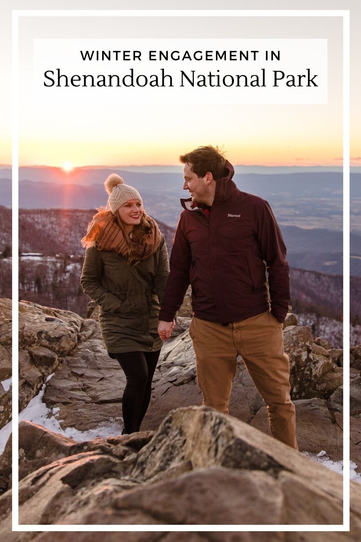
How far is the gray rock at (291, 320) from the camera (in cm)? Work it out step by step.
Edge pixels: (292, 313), (283, 329)
Physical size: about 26.6 cm
Size in the image = sqrt((292 - 283)^2 + (329 - 313)^2) = 18 px
Focal length: about 490 px
Depth = focal length * physical size / size in the image = 490 * 26.6 / 18 = 724.1 cm
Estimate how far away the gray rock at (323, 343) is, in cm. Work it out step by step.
Edge pixels: (315, 338), (332, 348)
Physical size: about 30.1 cm
Size in the image = sqrt((332 - 315)^2 + (348 - 338)^2) = 20 px
Depth = focal length * physical size / size in the image = 490 * 30.1 / 20 = 737.5 cm
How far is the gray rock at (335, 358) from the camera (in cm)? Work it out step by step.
Edge pixels: (339, 349), (339, 367)
Physical size: about 24.5 cm
Size in the image = 367 - 349 = 18 px
Depth = focal length * physical size / size in the image = 490 * 24.5 / 18 = 666.9 cm
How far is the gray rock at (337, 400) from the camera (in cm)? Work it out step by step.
Edge pixels: (341, 385), (341, 412)
Physical size: about 32.5 cm
Size in the image = 412 - 385 = 27 px
Depth = focal length * physical size / size in the image = 490 * 32.5 / 27 = 589.8 cm
